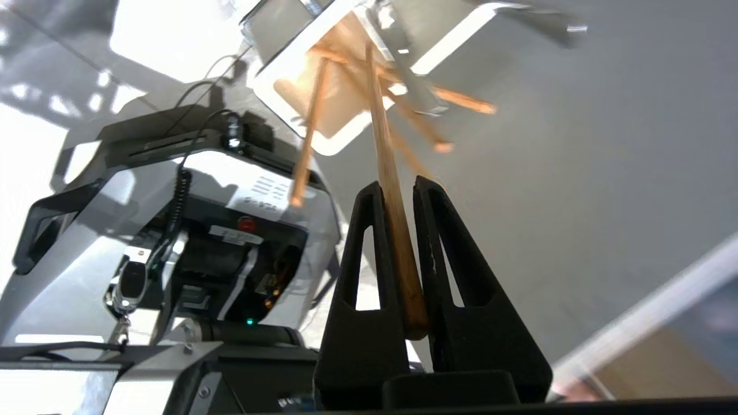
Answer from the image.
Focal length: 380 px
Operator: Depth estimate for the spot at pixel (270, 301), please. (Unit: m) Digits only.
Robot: 0.903
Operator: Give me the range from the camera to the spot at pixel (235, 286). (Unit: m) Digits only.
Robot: 0.837
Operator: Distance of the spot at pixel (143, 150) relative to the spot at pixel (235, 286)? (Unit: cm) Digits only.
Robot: 35.5
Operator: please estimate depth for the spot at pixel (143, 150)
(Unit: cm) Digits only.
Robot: 62.0
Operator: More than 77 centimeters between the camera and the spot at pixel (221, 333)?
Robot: no
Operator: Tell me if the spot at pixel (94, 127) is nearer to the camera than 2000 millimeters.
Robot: yes
